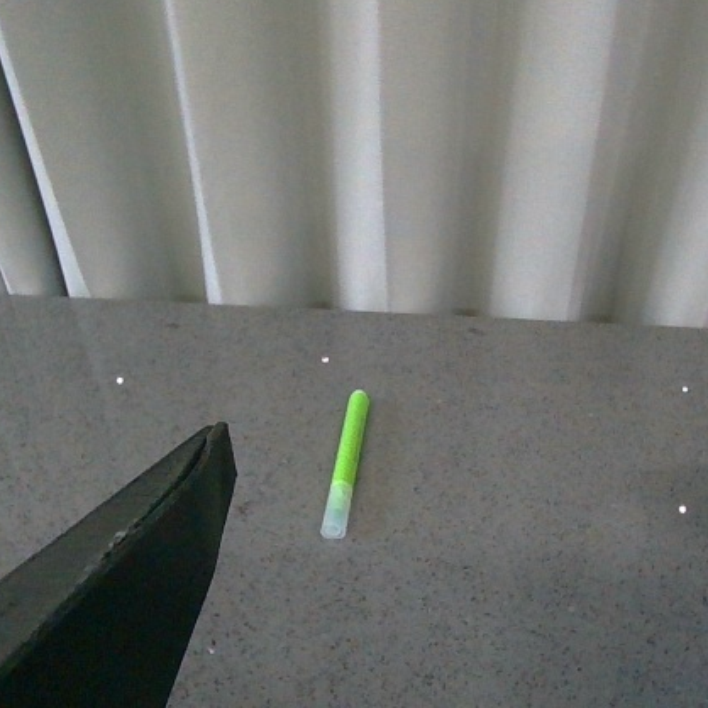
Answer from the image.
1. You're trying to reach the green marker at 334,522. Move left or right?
left
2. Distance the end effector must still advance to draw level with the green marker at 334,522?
22.9 centimetres
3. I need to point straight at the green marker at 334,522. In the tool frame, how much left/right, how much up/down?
left 7.5 centimetres / down 26.4 centimetres
